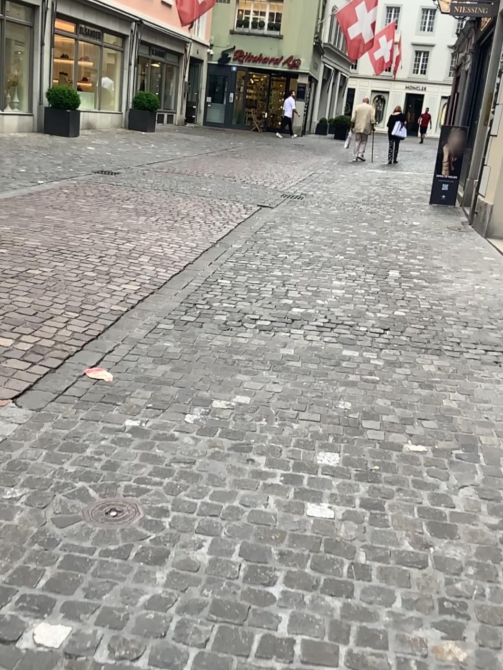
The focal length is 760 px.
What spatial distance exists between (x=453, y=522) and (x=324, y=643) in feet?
2.70

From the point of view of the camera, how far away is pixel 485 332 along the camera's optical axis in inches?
192

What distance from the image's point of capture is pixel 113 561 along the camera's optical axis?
7.28ft

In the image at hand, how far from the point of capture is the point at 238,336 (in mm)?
4480

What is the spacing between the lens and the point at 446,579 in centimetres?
227

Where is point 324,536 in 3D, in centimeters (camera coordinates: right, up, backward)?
(23, -64, -244)

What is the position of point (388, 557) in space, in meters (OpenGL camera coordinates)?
(0.42, -0.69, -2.35)

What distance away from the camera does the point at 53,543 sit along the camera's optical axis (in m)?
2.28

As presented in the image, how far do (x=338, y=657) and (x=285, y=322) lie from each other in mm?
3024

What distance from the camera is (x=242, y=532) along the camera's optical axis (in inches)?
95.3

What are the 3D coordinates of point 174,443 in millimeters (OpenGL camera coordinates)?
(-306, -432, -3026)

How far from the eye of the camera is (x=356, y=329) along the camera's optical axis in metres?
4.74

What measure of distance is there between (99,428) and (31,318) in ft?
4.90

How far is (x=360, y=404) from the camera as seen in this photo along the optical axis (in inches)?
142

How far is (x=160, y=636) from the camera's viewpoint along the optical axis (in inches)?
76.2

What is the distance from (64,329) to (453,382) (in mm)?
2145
